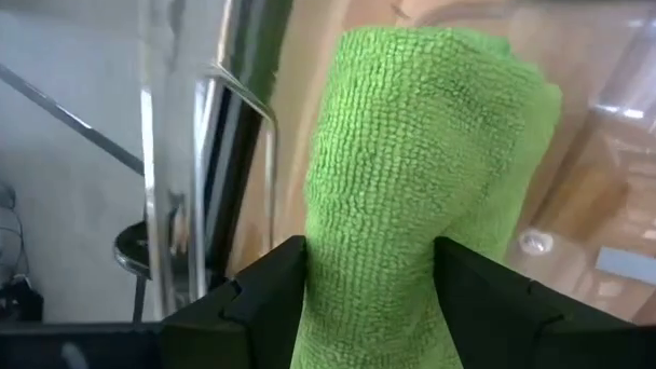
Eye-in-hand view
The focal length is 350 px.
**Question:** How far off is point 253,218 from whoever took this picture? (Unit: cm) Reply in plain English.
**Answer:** I'd say 21.1 centimeters.

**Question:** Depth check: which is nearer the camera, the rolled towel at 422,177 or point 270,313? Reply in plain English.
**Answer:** Point 270,313, I think.

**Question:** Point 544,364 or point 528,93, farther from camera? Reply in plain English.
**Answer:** point 528,93

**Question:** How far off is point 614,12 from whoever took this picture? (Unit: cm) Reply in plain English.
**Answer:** It's 11.0 centimeters away.

